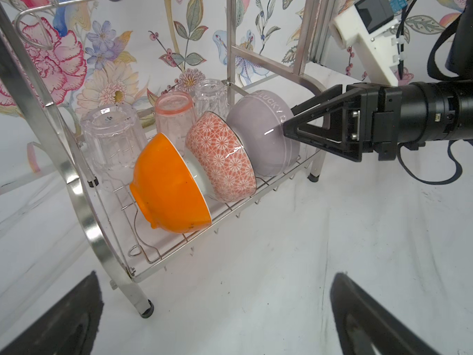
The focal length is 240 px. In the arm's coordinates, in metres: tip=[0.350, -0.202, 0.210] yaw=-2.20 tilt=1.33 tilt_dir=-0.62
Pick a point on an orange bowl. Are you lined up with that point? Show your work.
Orange bowl: at (171, 190)
Where the gripper would land if it went straight down: below the picture
Offset right in the picture: about -0.046 m
Offset up in the picture: about 0.121 m
Picture right, in the arm's axes = (cos(yaw), sin(yaw)) = (cos(-2.20), sin(-2.20)) = (-0.589, -0.808)
Picture up, in the arm's axes = (-sin(yaw), cos(yaw)) = (0.808, -0.589)
Move = offset right * picture right + offset up * picture up = -0.046 * (-0.589, -0.808) + 0.121 * (0.808, -0.589) = (0.125, -0.034) m
Goal = tip + move = (0.350, -0.202) + (0.125, -0.034) = (0.475, -0.236) m
Length of the move = sqrt(0.125^2 + (-0.034)^2) = 0.130 m
Lined up (within 0.02 m)? 0.130 >= 0.02, so no
